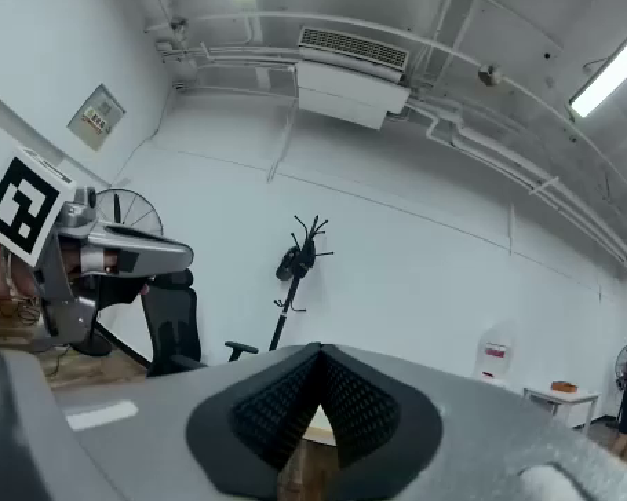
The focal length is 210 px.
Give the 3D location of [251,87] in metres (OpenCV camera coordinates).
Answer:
(-0.751, -1.929, 2.042)

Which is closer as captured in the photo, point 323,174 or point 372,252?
point 372,252

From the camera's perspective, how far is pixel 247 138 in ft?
6.47

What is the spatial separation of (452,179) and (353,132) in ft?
3.82

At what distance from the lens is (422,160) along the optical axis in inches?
75.71

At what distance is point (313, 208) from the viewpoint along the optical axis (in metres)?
1.78

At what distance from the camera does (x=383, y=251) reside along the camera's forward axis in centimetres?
169.3

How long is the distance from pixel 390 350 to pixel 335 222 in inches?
45.01

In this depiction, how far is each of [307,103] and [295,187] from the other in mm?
856

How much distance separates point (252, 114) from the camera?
80.62 inches

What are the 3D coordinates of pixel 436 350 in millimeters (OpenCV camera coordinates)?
(1009, 838, 1488)

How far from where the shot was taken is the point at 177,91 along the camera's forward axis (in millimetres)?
2046

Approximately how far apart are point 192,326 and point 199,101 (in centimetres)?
263.8

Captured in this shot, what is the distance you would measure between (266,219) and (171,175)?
47.06 inches

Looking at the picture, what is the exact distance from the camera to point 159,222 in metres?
1.60

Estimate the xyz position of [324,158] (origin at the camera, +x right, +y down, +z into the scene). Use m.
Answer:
(0.103, -0.890, 1.919)

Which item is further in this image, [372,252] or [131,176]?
[131,176]

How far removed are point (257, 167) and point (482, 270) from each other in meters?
2.38

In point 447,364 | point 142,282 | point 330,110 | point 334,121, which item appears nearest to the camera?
point 142,282

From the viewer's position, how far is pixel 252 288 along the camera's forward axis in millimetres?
1624

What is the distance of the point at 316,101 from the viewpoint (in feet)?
5.57

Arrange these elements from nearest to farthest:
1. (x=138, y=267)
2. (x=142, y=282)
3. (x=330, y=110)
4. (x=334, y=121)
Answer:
(x=138, y=267), (x=142, y=282), (x=330, y=110), (x=334, y=121)

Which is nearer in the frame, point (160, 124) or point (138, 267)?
point (138, 267)
